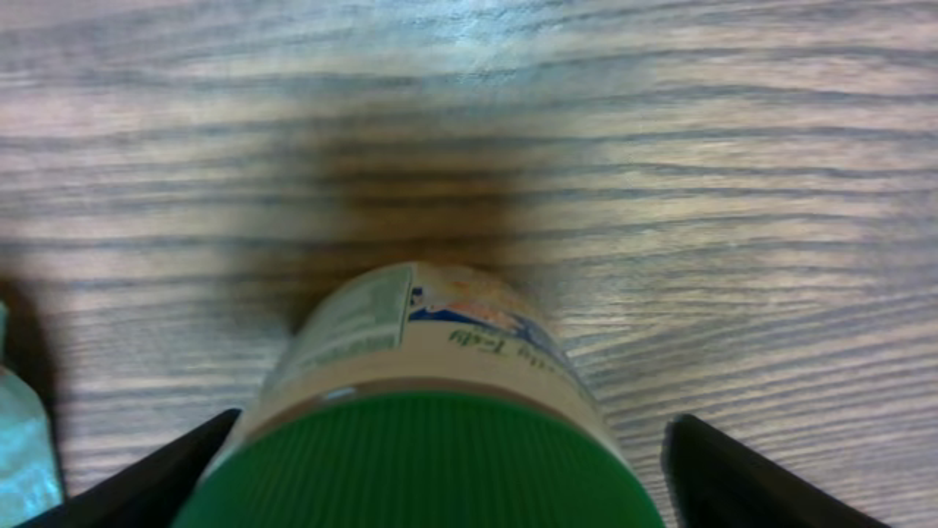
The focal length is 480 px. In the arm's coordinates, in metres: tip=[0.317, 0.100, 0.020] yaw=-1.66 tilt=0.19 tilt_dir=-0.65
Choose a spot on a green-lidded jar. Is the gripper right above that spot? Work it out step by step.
Green-lidded jar: at (421, 424)
Going straight down, the gripper lands at: (453, 368)
Offset right in the image ≈ -0.008 m
Offset up in the image ≈ 0.024 m (measured parallel to the ground, though from here the point appears below the landing spot)
Image right, in the arm's axes = (cos(yaw), sin(yaw)) = (cos(-1.66), sin(-1.66)) = (-0.089, -0.996)
Image up, in the arm's axes = (-sin(yaw), cos(yaw)) = (0.996, -0.089)
Move = offset right * image right + offset up * image up = -0.008 * (-0.089, -0.996) + 0.024 * (0.996, -0.089) = (0.025, 0.006) m
New position = tip + move = (0.317, 0.100) + (0.025, 0.006) = (0.342, 0.106) m
Length of the move = sqrt(0.025^2 + 0.006^2) = 0.026 m
Lined up (within 0.02 m)? 0.026 >= 0.02, so no
